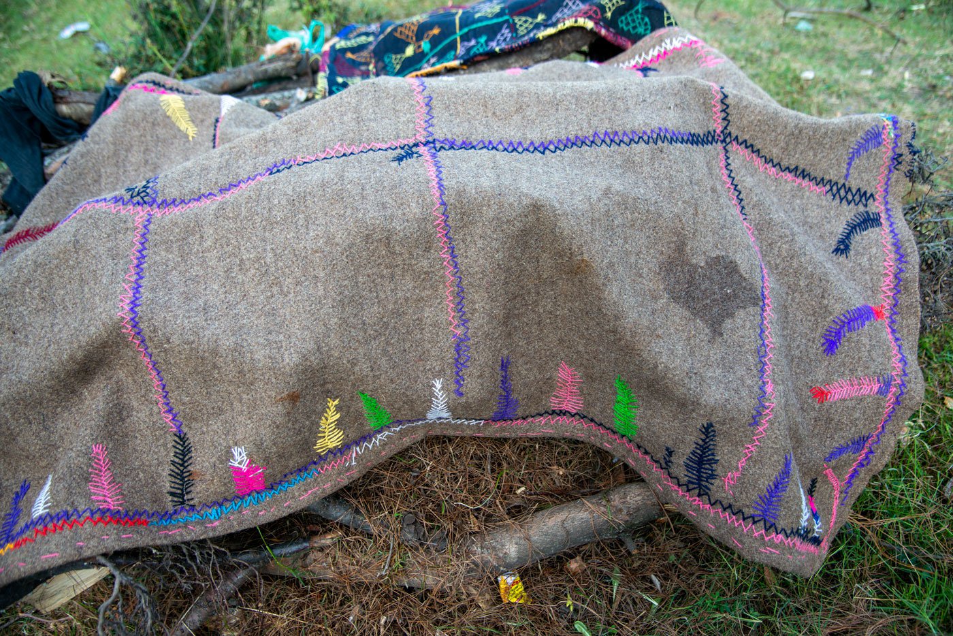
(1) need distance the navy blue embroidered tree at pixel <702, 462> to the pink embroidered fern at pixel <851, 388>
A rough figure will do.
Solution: ~27 centimeters
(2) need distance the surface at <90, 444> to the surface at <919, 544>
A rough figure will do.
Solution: ~128 centimeters
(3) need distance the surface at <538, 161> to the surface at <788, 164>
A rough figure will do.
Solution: ~45 centimeters
